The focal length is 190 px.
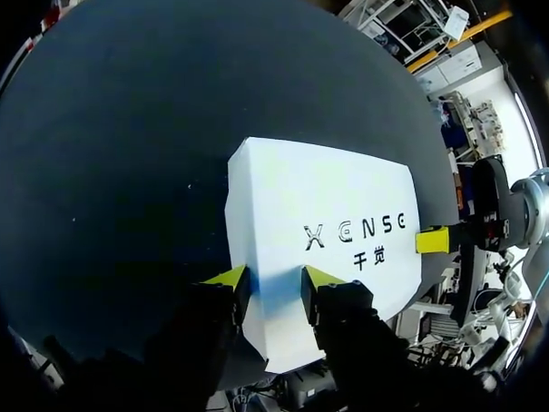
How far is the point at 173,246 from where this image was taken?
0.380ft

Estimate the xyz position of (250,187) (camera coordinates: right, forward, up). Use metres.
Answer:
(-0.013, 0.102, 0.010)

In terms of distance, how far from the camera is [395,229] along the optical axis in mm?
148

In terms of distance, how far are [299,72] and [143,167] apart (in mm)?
197

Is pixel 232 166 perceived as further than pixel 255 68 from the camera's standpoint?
No

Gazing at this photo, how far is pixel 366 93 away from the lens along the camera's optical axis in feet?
0.79

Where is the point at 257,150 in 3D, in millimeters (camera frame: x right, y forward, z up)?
(-10, 106, 32)

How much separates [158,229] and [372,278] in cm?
16.2

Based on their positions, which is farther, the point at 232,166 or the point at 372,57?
the point at 372,57

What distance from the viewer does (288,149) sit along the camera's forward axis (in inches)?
4.49

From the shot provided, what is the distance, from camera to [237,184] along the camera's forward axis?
0.11 meters

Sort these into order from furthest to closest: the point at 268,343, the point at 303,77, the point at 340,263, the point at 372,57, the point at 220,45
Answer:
the point at 372,57, the point at 303,77, the point at 220,45, the point at 340,263, the point at 268,343

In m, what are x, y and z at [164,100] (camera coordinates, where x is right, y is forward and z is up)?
(-0.093, 0.124, 0.088)

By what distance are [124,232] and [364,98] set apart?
32.9 centimetres

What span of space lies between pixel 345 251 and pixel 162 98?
0.19m

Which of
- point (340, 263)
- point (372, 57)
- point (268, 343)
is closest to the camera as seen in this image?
point (268, 343)

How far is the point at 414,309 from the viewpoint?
3.595 ft

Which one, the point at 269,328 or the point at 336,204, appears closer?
the point at 269,328

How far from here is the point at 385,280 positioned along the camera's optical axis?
0.449 ft

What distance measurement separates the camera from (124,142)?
0.353ft

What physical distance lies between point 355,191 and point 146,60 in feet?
0.76

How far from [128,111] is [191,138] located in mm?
67

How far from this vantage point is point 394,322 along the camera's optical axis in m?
1.26
